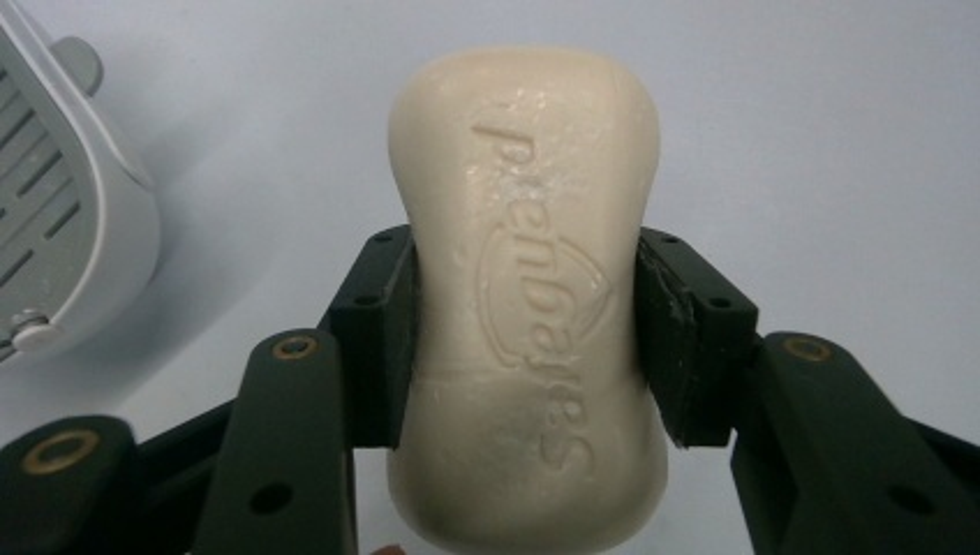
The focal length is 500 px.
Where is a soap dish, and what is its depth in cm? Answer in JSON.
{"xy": [72, 232], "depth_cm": 14.6}
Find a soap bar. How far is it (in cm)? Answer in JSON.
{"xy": [528, 287], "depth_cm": 8.9}
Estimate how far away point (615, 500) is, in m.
0.089
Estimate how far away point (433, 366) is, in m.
0.091
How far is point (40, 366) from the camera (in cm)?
17.4
